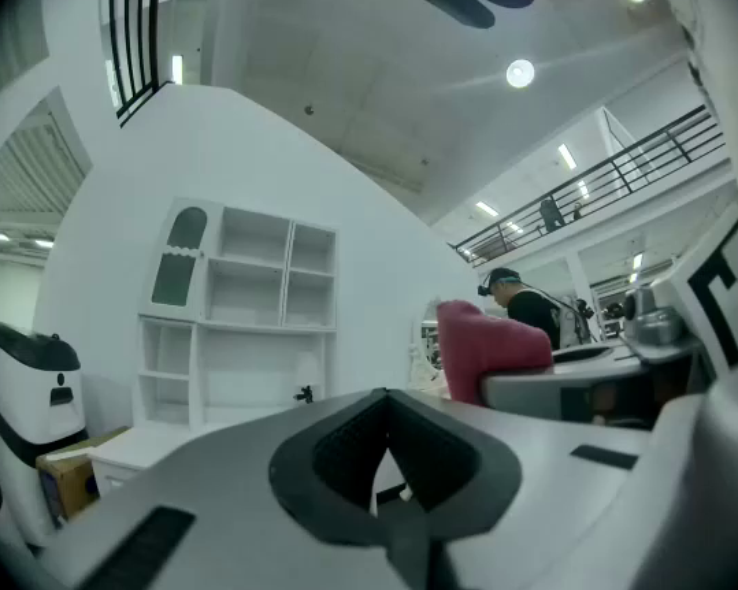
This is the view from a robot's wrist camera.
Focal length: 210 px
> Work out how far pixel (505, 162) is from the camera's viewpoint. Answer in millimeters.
Around 2335 millimeters.
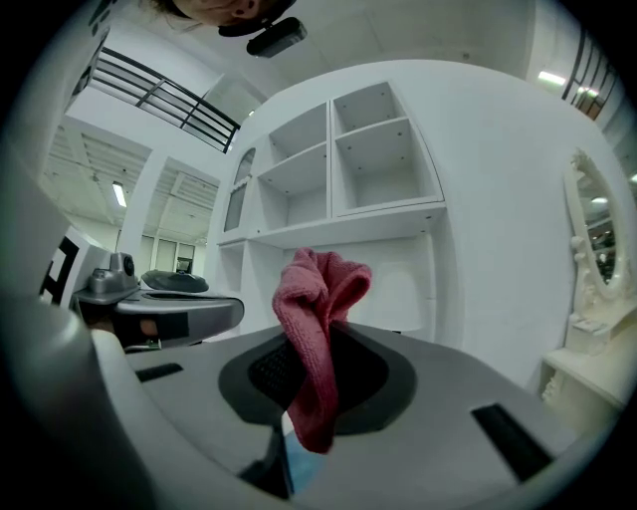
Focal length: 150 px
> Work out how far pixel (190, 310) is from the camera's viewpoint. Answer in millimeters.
Around 74 millimeters.
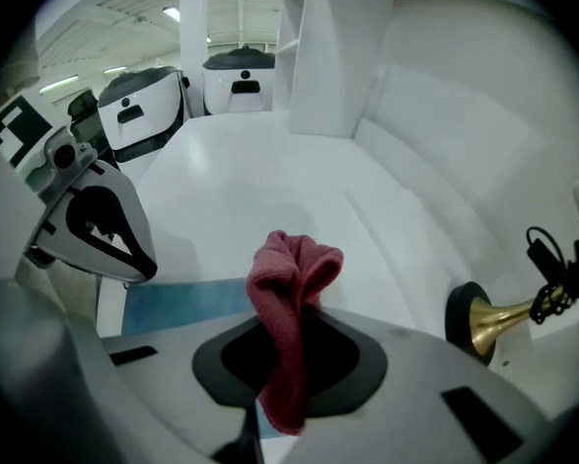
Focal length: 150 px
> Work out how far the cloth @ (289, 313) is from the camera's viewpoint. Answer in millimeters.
Around 83 millimeters.
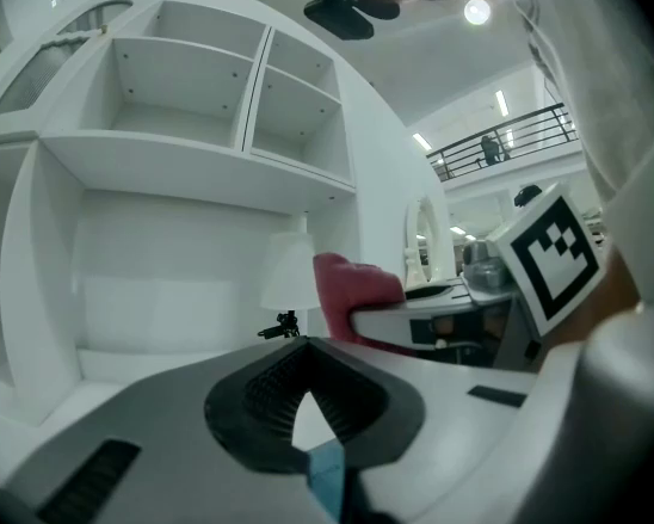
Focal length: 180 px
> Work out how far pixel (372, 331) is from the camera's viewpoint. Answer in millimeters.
Around 128 millimeters.
